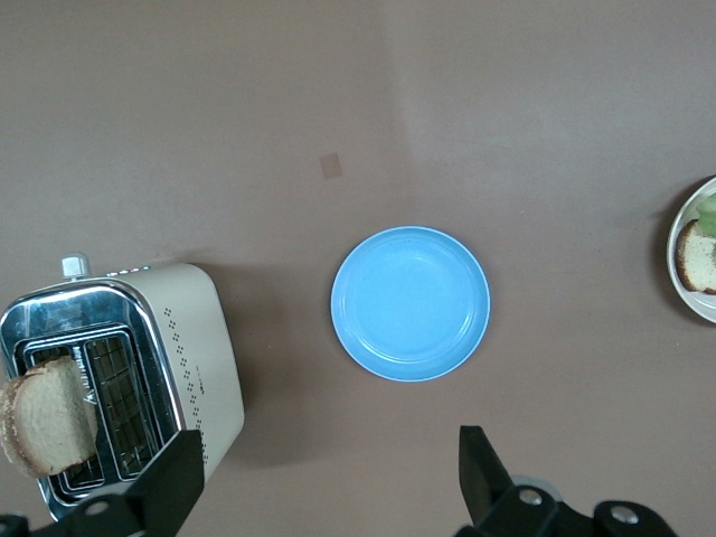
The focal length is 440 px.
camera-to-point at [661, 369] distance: 22 inches.
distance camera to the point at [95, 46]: 21 inches.
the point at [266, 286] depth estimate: 22 inches.
